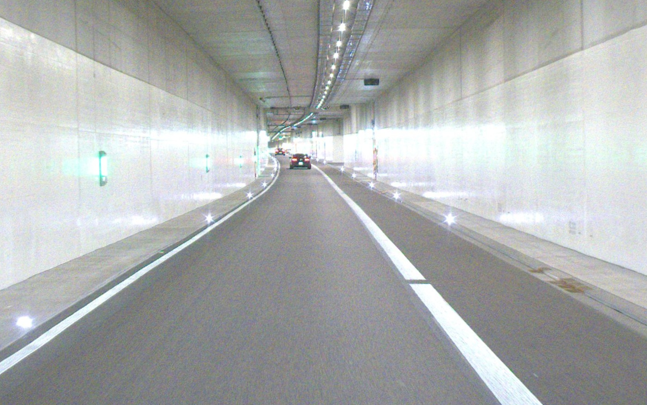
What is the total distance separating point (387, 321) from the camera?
14.9 m

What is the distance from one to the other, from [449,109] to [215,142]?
8.34 meters

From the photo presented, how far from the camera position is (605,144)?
74.9 ft

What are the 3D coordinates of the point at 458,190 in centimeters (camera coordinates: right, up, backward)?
(421, 37, -4947)

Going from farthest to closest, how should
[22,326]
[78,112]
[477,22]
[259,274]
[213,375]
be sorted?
1. [477,22]
2. [78,112]
3. [259,274]
4. [22,326]
5. [213,375]

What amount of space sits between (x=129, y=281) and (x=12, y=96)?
9.66 feet

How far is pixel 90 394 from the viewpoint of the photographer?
10.1 metres

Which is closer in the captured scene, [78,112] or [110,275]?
[110,275]

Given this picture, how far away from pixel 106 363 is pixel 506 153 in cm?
2493

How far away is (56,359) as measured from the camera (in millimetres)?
11969

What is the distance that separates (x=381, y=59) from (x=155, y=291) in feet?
133

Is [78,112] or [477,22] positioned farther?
[477,22]

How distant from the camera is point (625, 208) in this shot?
21.4 metres

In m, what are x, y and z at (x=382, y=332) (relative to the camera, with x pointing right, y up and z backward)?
(0.52, -1.14, -14.07)

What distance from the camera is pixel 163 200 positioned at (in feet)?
110

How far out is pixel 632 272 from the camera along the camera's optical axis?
20.5m

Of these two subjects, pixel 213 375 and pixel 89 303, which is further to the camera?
pixel 89 303

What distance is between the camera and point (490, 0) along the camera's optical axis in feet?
117

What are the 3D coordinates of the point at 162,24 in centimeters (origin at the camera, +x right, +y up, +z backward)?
(-340, 372, -3341)

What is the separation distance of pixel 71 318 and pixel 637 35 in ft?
29.5

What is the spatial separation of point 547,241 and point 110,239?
7.82 m

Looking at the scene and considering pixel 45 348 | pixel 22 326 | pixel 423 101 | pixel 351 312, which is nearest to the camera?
pixel 45 348

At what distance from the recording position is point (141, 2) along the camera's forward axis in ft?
98.3
